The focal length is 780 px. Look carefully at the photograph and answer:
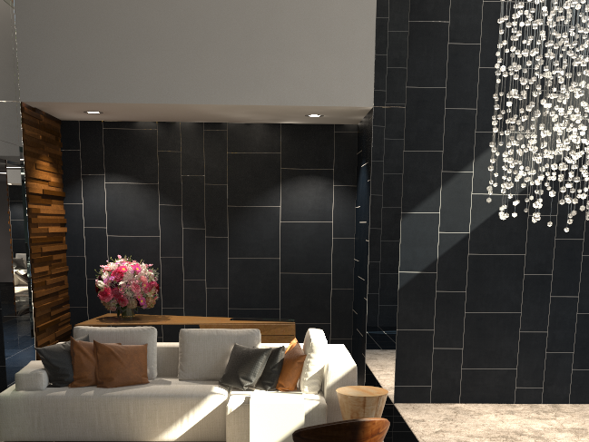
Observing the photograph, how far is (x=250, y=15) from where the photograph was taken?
7.57m

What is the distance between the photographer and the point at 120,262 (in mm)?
8115

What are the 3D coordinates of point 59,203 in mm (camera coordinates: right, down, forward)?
(-2516, -168, 8631)

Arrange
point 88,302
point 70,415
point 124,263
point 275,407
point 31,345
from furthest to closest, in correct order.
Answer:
point 88,302 → point 124,263 → point 31,345 → point 70,415 → point 275,407

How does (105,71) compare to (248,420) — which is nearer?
(248,420)

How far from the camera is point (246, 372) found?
6209mm

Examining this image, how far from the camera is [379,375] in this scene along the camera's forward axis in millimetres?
7597

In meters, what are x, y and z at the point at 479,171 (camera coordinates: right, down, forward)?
(1.74, -0.45, 7.63)

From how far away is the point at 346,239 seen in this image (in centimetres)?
888

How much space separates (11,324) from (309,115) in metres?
3.59

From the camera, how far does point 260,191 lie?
29.1 ft

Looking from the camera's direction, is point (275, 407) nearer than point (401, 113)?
Yes

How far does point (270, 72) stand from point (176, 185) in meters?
1.90

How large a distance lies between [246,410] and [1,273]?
3.11 meters

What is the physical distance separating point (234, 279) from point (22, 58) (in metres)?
3.03

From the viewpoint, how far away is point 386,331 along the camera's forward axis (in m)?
7.60

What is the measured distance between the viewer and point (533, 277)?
7640mm

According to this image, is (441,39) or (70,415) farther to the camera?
(441,39)

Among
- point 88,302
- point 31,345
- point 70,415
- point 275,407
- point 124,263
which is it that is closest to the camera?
point 275,407

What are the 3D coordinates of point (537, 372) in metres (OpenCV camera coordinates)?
(2.42, 1.48, 7.64)

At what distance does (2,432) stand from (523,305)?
491cm

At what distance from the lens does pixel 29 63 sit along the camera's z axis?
24.7 ft

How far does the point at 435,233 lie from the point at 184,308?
2971 mm
